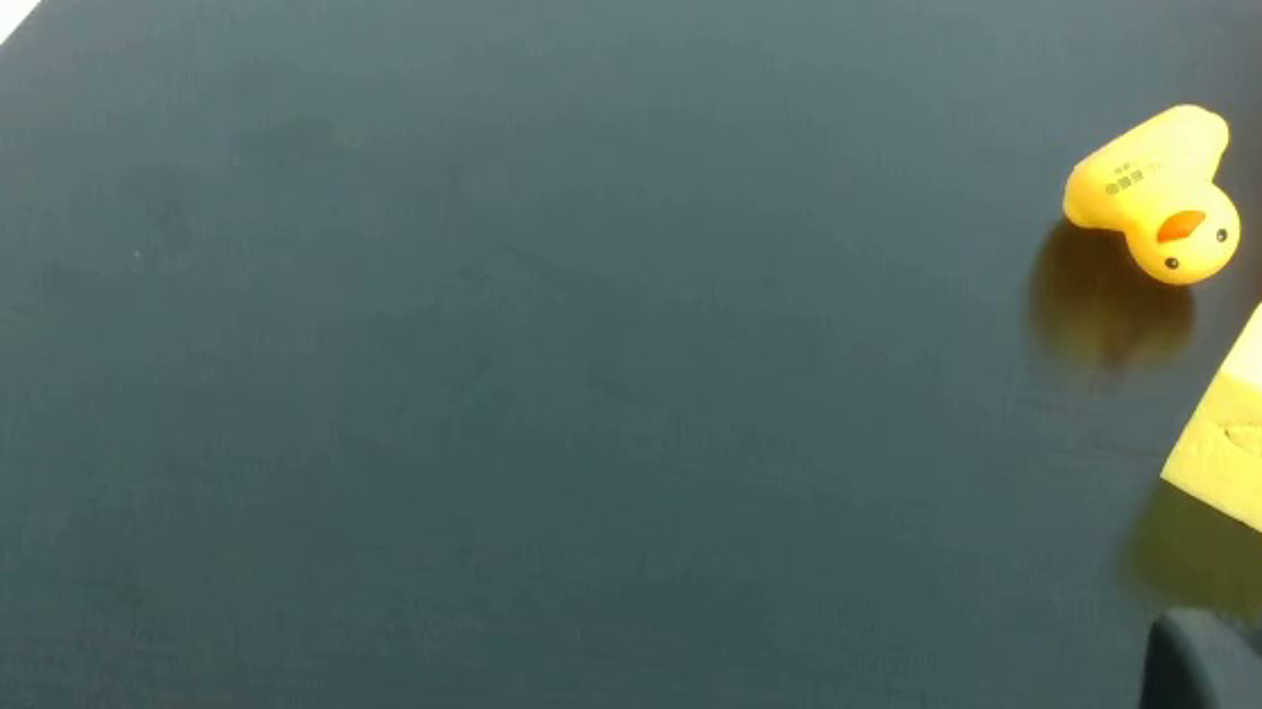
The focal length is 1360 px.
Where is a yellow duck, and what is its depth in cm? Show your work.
Pixel: (1156, 195)
Edge pixels: (1107, 142), (1240, 234)
Apparent size = sqrt((1240 - 1107)**2 + (234 - 142)**2) = 162 px
Real size ~ 4.4 cm
Depth = focal length * real size / apparent size = 1360 * 4.4 / 162 = 36.9 cm
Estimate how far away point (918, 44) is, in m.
0.49
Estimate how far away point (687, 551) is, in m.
0.29
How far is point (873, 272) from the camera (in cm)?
37.5
